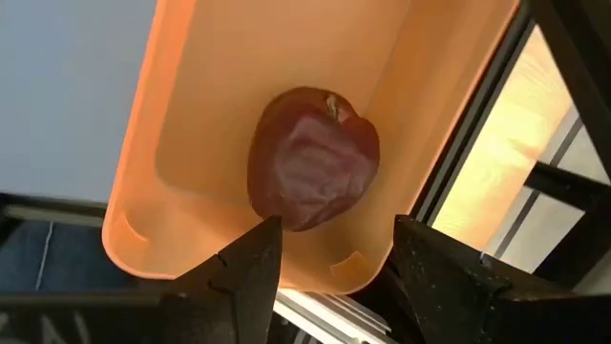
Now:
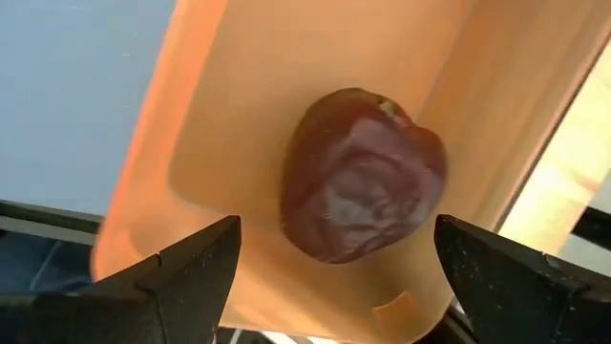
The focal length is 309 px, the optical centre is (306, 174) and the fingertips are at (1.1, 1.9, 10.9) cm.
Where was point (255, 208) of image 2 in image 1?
[228, 188]
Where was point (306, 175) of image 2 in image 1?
[264, 162]
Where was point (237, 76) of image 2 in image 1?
[205, 75]
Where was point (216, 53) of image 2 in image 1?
[186, 56]
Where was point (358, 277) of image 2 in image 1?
[317, 241]
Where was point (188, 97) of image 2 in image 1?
[164, 97]
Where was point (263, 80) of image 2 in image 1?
[228, 77]
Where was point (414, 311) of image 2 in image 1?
[363, 265]
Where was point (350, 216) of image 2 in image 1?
[301, 193]
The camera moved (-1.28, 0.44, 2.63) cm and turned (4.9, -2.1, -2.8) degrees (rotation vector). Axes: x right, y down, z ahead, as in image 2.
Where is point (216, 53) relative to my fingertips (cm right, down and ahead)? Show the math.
Match in image 1: (186, 56)
Lens distortion: small
Corrected for the turn = (186, 56) rotated by (-4.9, 2.1, 2.8) degrees = (207, 82)
Disparity in y = 82 - 53 = 29 px
Pixels from centre = 82 - 174 = -92 px
Depth = (focal length * move down - pixels from centre * move ahead) / disparity = (309 * 0.44 - (-92) * 2.63) / 29 = (135.96 - (-241.96)) / 29 = 377.92 / 29 = 13.0 cm
Right of the camera = (x - centre x) * depth / focal length = (216 - 306) * 13.0 / 309 = -3.8 cm
Down from the camera = (y - centre y) * depth / focal length = (53 - 174) * 13.0 / 309 = -5.1 cm
From the fingertips = (right, down, depth) - fingertips = (-3.8, -5.1, 13.0) - (1.1, 1.9, 10.9) = (-4.9, -7.0, 2.1) cm
Between the fingers? no
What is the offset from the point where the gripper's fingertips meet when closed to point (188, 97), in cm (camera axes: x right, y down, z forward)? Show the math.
Match in image 1: (164, 97)
Lens distortion: small
Corrected for the turn = (164, 97) rotated by (-4.9, 2.1, 2.8) degrees = (183, 119)
Disparity in y = 119 - 97 = 22 px
Pixels from centre = 119 - 174 = -55 px
Depth = (focal length * move down - pixels from centre * move ahead) / disparity = (309 * 0.44 - (-55) * 2.63) / 22 = (135.96 - (-144.65)) / 22 = 280.61 / 22 = 12.8 cm
Right of the camera = (x - centre x) * depth / focal length = (188 - 306) * 12.8 / 309 = -4.9 cm
Down from the camera = (y - centre y) * depth / focal length = (97 - 174) * 12.8 / 309 = -3.2 cm
From the fingertips = (right, down, depth) - fingertips = (-4.9, -3.2, 12.8) - (1.1, 1.9, 10.9) = (-6.0, -5.1, 1.9) cm
Between the fingers? no
